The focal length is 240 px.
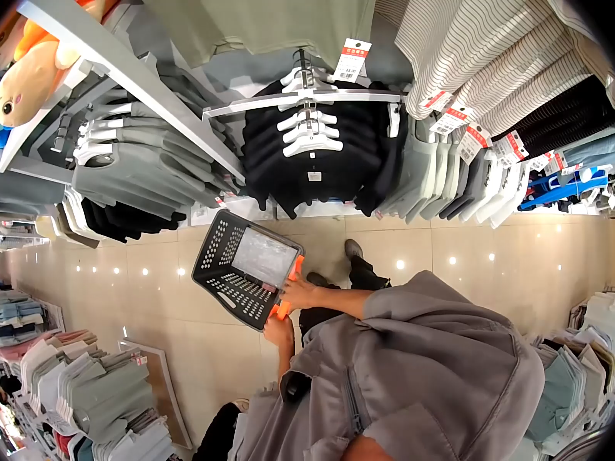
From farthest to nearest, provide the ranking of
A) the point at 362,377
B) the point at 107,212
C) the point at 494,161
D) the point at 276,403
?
the point at 107,212 → the point at 494,161 → the point at 276,403 → the point at 362,377

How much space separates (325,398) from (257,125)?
2.488 feet

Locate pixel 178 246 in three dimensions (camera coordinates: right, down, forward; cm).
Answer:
(-97.3, 11.4, 159.6)

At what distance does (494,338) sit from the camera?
0.17 metres

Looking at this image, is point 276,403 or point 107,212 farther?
point 107,212

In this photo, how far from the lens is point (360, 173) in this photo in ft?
2.75

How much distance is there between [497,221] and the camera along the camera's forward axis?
81.6 centimetres

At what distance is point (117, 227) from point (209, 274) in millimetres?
552

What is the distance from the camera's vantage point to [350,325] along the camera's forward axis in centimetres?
46.8

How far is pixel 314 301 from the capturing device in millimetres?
554

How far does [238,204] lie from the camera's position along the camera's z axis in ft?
4.62

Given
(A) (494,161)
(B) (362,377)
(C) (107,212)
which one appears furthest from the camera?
(C) (107,212)

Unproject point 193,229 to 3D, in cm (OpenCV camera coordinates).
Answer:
(-84.7, -1.1, 162.8)

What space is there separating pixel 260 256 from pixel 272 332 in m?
0.85

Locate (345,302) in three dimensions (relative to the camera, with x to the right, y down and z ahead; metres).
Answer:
(0.086, 0.157, 0.503)

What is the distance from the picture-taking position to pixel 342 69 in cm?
33.2

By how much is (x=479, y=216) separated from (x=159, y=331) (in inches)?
96.56

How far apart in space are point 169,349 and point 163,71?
6.468 feet

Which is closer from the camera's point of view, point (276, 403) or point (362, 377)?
point (362, 377)

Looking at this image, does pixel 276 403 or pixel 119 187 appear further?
pixel 119 187

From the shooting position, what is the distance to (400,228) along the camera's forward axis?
1516 millimetres

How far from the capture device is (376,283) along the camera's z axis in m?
1.17

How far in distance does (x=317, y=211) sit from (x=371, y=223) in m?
0.35
